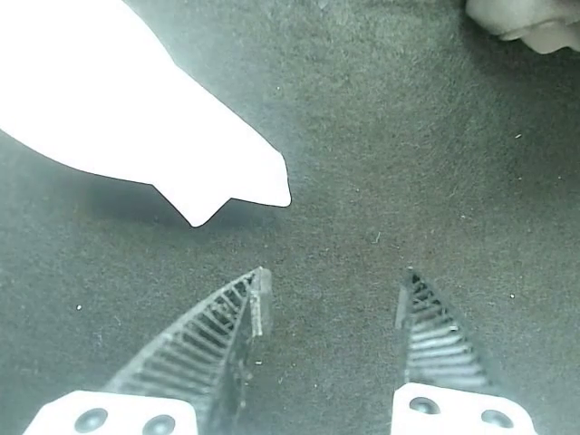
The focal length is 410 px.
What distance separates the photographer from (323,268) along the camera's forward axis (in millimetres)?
166

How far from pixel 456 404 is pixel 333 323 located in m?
0.094

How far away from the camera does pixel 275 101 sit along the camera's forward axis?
0.156m

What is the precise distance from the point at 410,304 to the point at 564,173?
0.104 m

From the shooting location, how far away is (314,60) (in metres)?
0.154

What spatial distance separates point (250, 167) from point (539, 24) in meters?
0.108

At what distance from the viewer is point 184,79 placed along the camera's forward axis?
14.7 centimetres

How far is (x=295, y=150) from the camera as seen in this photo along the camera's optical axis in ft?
0.520

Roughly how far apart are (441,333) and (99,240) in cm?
12.8

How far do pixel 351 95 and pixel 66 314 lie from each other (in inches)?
5.53

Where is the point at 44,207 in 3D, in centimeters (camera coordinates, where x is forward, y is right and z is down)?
(15.6, -9.7, -0.4)

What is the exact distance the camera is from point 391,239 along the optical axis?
16.6 centimetres

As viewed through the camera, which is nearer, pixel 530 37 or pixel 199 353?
pixel 199 353

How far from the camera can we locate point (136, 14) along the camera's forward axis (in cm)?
14.9

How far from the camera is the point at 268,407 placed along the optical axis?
17.2 cm

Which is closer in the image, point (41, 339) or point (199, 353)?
point (199, 353)

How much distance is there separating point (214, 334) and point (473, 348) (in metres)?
0.061

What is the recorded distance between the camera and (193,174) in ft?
0.470

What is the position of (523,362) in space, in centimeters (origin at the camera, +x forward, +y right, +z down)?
(17.7, 9.6, 6.2)

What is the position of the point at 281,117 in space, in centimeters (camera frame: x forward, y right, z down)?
(15.6, -0.7, -3.9)

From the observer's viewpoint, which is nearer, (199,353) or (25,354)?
(199,353)
